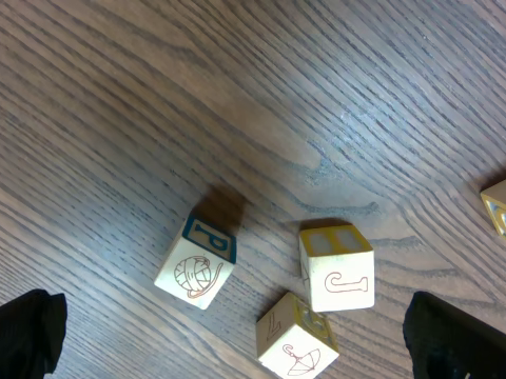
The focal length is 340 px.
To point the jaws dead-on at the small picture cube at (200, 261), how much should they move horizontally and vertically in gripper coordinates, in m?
Move the gripper 0.009 metres left and 0.029 metres down.
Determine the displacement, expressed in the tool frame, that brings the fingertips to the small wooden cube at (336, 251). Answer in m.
The TCP reaches the small wooden cube at (336, 251) after a tool-frame translation of 0.055 metres right, 0.024 metres down and 0.061 metres forward.
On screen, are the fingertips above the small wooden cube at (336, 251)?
No.
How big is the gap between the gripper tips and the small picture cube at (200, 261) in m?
It measures 0.067 metres.
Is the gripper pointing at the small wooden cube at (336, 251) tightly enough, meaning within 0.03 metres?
no
